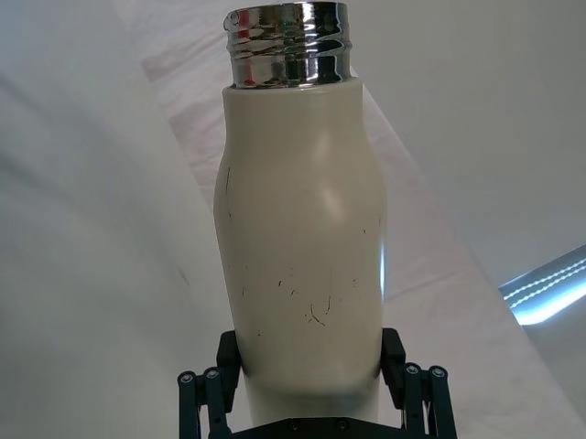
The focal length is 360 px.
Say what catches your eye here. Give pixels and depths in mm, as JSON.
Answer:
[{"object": "thermos", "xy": [301, 238], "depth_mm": 115}]

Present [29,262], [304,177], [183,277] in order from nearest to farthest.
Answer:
1. [304,177]
2. [29,262]
3. [183,277]

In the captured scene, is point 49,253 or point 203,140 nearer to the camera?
point 49,253

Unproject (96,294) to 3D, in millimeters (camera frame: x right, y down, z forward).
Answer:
(-133, 46, 238)

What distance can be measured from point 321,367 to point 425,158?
63.0 cm

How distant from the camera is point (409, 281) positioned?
526mm

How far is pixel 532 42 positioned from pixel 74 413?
82.8 cm

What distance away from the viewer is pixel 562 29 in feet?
2.093

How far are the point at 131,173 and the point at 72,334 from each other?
0.216m

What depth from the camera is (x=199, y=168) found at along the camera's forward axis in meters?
0.628

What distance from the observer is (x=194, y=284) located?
0.379 metres

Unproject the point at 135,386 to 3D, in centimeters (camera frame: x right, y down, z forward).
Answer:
(-10.2, 10.2, 22.6)

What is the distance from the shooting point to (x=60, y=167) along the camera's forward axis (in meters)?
0.275

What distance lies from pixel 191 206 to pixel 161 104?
0.282 metres

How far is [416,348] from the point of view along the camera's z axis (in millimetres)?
511

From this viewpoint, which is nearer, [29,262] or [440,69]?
[29,262]

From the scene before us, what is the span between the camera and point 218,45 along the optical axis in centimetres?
65.4

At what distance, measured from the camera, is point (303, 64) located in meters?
0.106
